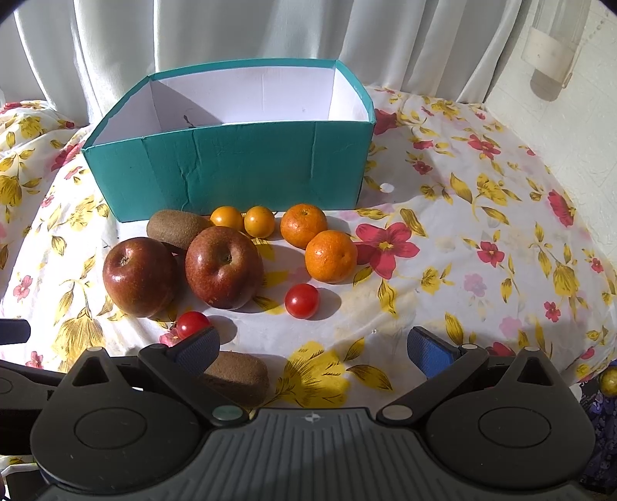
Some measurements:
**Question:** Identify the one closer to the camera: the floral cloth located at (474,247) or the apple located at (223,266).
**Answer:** The apple, by the look of it.

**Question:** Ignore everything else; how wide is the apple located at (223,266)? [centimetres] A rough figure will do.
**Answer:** About 7 centimetres across.

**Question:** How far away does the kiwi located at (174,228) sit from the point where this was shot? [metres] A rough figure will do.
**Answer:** Somewhere near 0.24 metres.

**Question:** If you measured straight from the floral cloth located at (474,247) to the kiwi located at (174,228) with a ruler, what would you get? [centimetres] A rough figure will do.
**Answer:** I get 32 centimetres.

